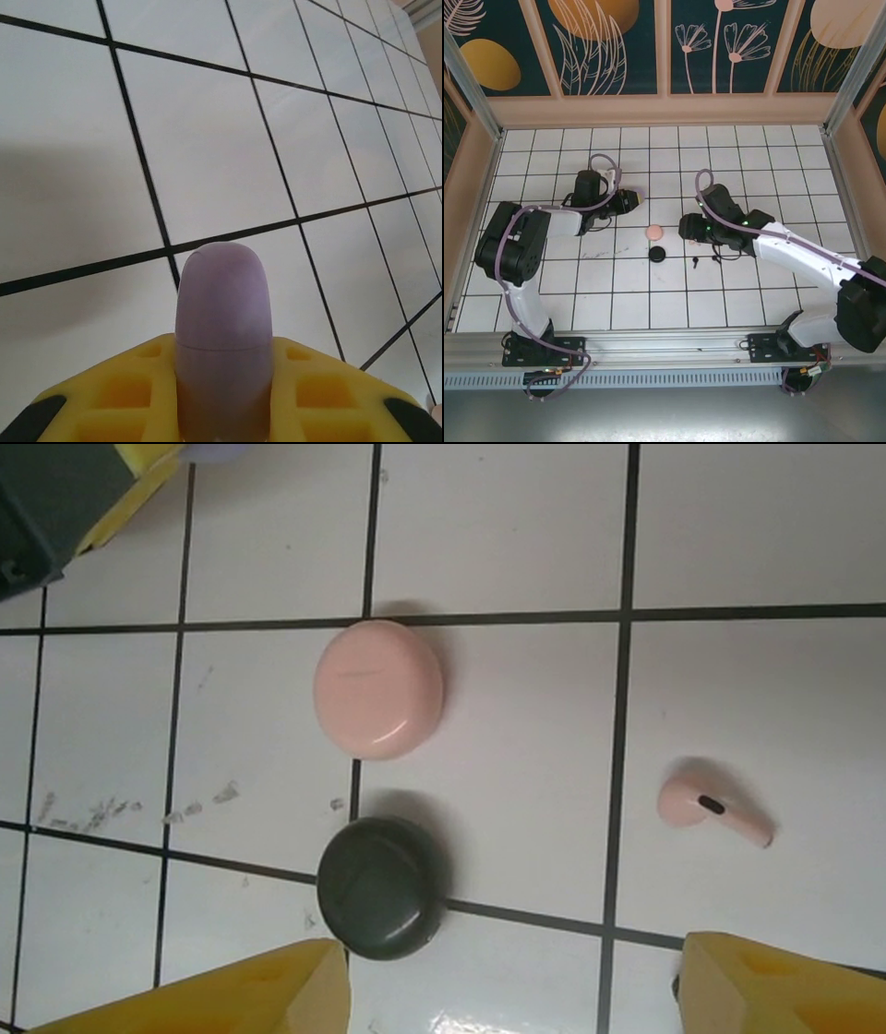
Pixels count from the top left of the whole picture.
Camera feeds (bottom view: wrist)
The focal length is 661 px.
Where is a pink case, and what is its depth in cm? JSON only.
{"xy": [379, 687], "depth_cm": 22.3}
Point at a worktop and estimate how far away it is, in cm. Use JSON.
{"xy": [800, 522], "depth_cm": 19.0}
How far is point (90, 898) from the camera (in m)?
0.31
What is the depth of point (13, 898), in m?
0.33
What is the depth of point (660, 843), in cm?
20.2
